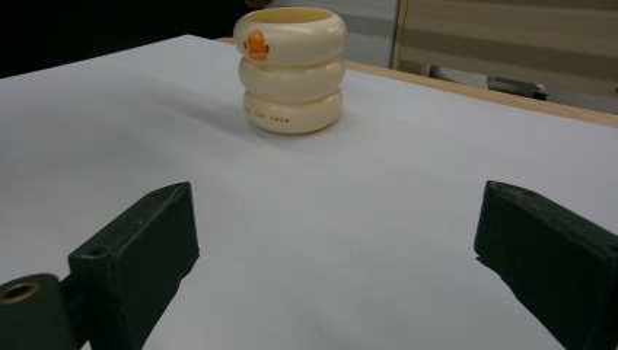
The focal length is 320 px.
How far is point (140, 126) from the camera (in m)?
0.326
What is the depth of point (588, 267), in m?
0.062
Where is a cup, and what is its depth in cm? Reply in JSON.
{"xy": [292, 69], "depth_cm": 27.0}
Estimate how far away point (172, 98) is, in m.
0.382
